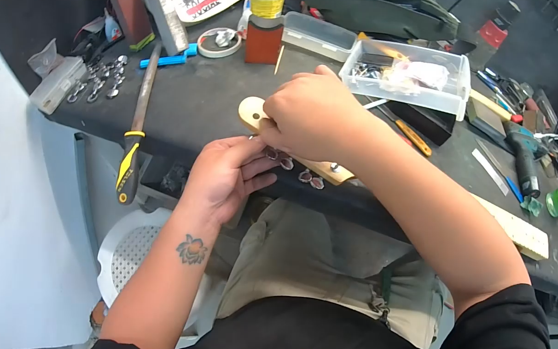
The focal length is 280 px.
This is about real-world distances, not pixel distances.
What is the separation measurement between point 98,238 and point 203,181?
659 millimetres

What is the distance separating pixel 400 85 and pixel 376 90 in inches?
1.90

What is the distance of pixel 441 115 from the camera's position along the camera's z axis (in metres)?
0.446

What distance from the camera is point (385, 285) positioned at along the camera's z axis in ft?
1.803

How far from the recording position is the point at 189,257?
0.320 metres

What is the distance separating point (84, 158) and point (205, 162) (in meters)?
0.501

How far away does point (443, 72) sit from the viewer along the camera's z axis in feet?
1.431

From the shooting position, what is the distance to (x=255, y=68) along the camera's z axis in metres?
0.495

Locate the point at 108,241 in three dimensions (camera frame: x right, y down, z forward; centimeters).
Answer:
(-45.1, 16.1, 63.1)

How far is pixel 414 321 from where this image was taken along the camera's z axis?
482 millimetres

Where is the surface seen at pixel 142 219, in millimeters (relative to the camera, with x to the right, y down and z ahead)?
(-351, 105, 660)

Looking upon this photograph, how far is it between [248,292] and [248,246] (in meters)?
0.109

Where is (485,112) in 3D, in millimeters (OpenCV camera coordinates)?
(452, -154, 496)

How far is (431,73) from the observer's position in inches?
17.37

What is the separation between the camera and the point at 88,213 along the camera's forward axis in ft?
2.225

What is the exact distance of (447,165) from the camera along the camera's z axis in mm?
460

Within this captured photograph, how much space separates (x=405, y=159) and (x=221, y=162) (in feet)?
0.671
